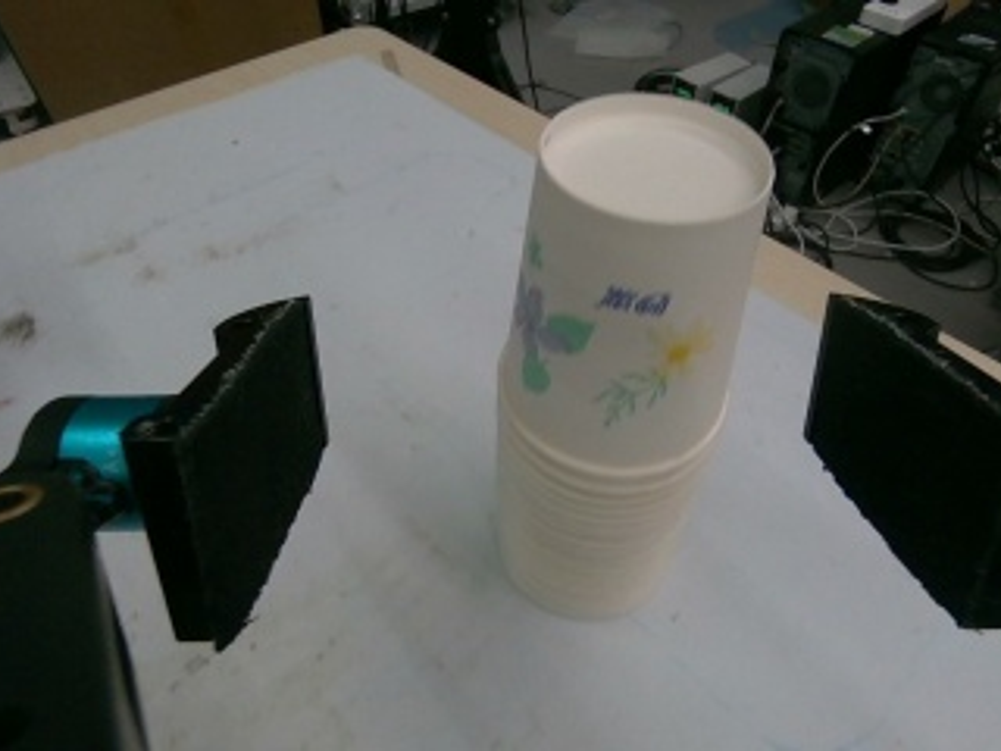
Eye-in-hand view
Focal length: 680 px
how wide would u say the top cup is
My estimate is 5.4 centimetres.
Longest side of the top cup — how long?
Best guess, 9.7 centimetres.
